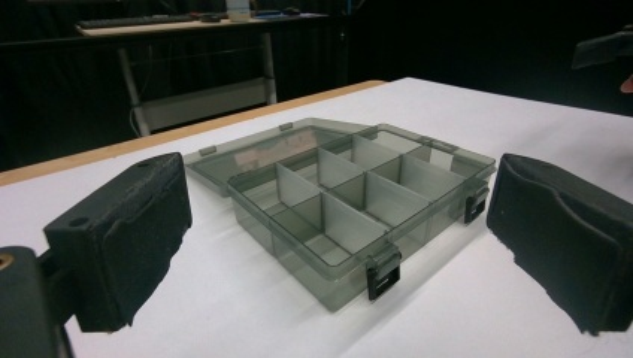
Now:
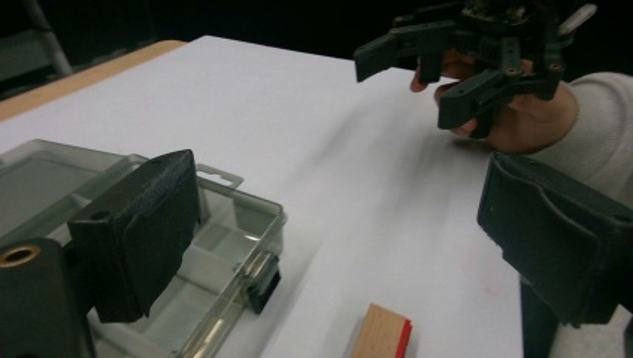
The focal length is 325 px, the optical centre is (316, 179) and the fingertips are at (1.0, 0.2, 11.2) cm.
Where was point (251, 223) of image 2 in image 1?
[462, 170]
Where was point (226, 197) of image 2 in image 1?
[448, 154]
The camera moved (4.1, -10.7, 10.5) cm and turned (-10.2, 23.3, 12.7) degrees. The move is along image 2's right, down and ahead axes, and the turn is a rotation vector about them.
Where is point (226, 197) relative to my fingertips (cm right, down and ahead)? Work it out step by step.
Match in image 1: (448, 154)
Lens distortion: small
With the camera's turn undone = (448, 154) rotated by (10.2, -23.3, -12.7) degrees = (297, 85)
Shift in y = 85 − 197 = -112 px
Pixels from centre = 85 − 179 = -94 px
Depth = (focal length × move down − pixels from centre × move ahead) / shift = (325 × (-10.7) − (-94) × 10.5) / (-112) = (-3477.5 − (-987)) / (-112) = -2490.5 / (-112) = 22.2 cm
Right of the camera = (x − centre x) × depth / focal length = (226 − 316) × 22.2 / 325 = -6.1 cm
Down from the camera = (y − centre y) × depth / focal length = (197 − 179) × 22.2 / 325 = 1.2 cm
Offset = (right, down, depth) − fingertips = (-6.1, 1.2, 22.2) − (1.0, 0.2, 11.2) = (-7.1, 1.0, 11.0) cm
Between the fingers? no
